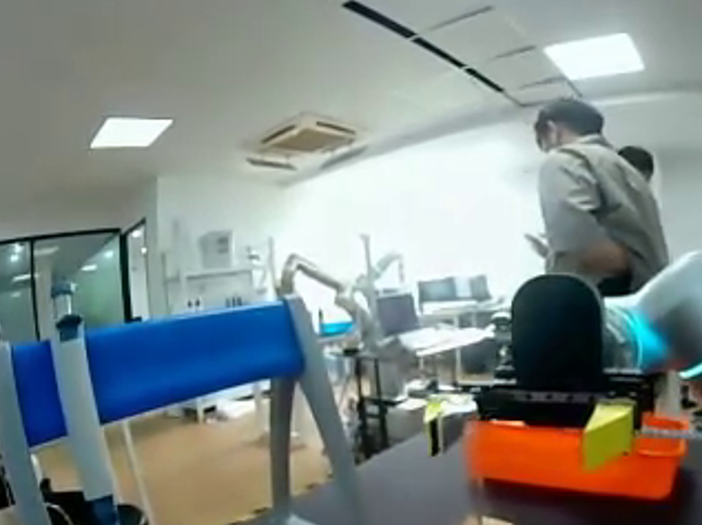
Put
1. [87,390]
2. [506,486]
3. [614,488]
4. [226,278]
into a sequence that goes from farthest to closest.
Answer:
[226,278]
[506,486]
[614,488]
[87,390]

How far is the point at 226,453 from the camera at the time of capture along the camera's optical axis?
3255 millimetres

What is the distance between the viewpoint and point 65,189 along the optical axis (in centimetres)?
443.9

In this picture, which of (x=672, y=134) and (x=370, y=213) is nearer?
(x=672, y=134)

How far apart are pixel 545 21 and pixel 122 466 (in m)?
4.232

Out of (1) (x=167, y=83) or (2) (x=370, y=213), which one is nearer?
(1) (x=167, y=83)

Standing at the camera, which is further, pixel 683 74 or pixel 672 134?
pixel 672 134

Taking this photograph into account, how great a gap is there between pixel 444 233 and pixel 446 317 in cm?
111.7

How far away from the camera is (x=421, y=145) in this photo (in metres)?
4.590

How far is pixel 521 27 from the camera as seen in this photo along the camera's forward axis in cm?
258.4

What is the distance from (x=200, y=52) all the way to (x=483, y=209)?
13.249ft

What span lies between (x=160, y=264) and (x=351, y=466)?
477.2 centimetres

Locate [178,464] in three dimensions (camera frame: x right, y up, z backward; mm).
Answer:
(-1340, -1382, -3104)

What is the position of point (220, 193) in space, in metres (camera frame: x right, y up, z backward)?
(-1.492, 0.835, -5.230)

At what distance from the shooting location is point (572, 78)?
126.03 inches

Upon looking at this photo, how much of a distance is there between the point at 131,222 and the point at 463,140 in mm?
3837

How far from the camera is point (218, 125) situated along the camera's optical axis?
12.755 feet

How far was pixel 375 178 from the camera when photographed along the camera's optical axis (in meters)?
5.789

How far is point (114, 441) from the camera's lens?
3869 millimetres

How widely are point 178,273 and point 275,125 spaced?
5.988 ft

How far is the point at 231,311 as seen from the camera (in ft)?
1.325

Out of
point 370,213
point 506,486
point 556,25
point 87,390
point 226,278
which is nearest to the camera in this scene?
point 87,390

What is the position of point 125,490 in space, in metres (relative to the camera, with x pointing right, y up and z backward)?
(-1.594, -1.372, -2.637)
